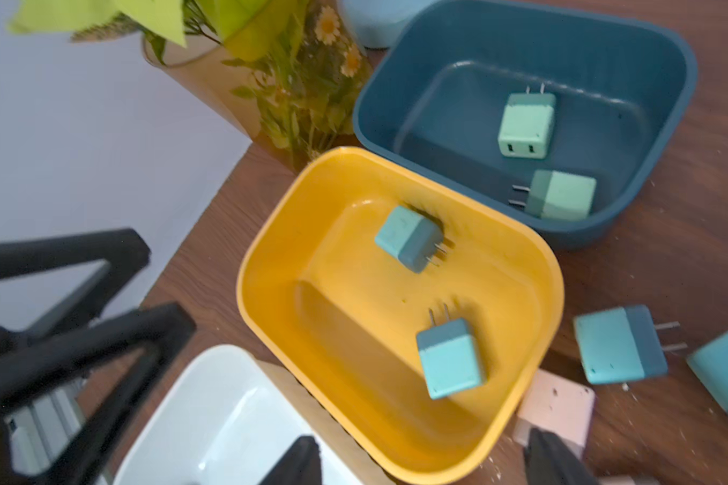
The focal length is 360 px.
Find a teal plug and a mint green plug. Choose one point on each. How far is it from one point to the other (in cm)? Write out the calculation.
Teal plug: pixel (562, 193), depth ≈ 28.1 cm
Mint green plug: pixel (526, 129), depth ≈ 30.4 cm
Offset across the image ≈ 5.8 cm
Depth offset = 30.4 − 28.1 = 2.3 cm
Straight-line distance = √(offset across the image² + depth offset²) = √(5.8² + 2.3²) = 6.2 cm
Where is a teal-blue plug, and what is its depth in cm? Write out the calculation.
Location: (447, 348)
Edges: (420, 356), (476, 343)
Size in the image = √((476 − 420)² + (356 − 343)²) = 57 px
Real size ≈ 4.2 cm
Depth = focal length × real size ÷ size in the image = 360 × 4.2 ÷ 57 = 26.5 cm
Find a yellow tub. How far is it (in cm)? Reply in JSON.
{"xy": [333, 303], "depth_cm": 34.6}
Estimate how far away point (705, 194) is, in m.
0.28
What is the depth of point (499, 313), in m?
0.29
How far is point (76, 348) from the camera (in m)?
0.11
